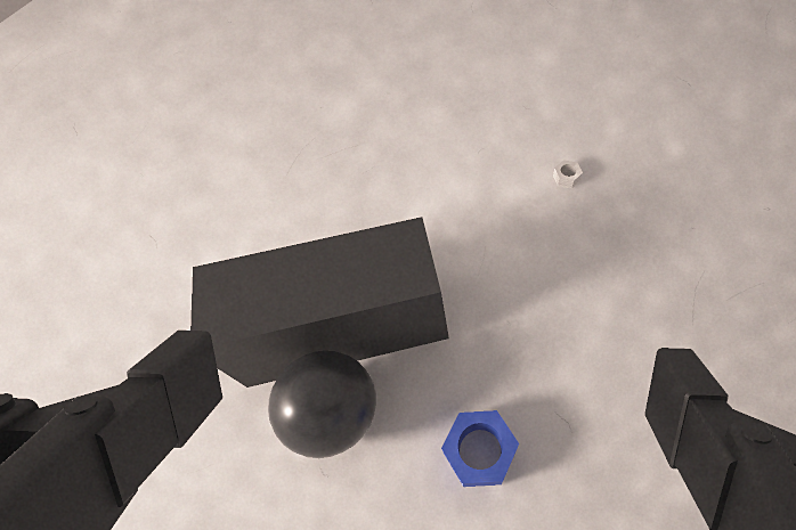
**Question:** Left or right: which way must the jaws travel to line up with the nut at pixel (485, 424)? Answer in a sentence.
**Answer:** In the photo, the nut at pixel (485, 424) is found to the right of the gripper.

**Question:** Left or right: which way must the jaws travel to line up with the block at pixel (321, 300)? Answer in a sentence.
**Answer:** In the photo, the block at pixel (321, 300) is found to the left of the gripper.

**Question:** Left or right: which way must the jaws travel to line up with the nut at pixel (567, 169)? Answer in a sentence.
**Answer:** In the photo, the nut at pixel (567, 169) is found to the right of the gripper.

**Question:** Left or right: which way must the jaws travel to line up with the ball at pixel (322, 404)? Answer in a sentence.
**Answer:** In the photo, the ball at pixel (322, 404) is found to the left of the gripper.

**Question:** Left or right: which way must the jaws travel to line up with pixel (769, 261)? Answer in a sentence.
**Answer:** In the photo, pixel (769, 261) is found to the right of the gripper.

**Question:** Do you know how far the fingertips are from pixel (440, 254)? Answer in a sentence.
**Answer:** The gap from the gripper tips to pixel (440, 254) is around 130 mm.

